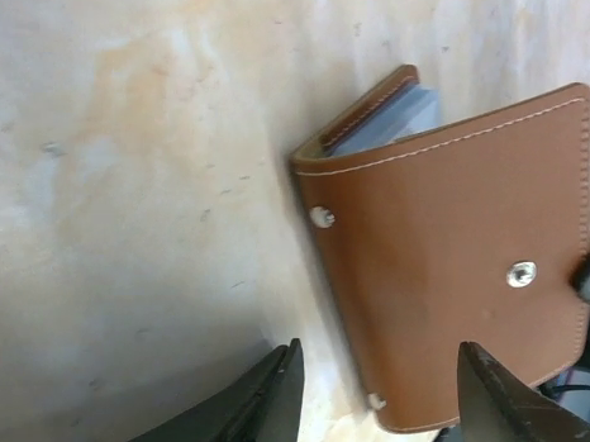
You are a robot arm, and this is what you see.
[request] How far must the jaws travel forward to reach the level of the brown card holder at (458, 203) in m? No need to be exact. Digits only.
[reply] 0.03
[request] Is the pointing axis of your fingers within 0.05 metres of the brown card holder? True or false?
[reply] True.
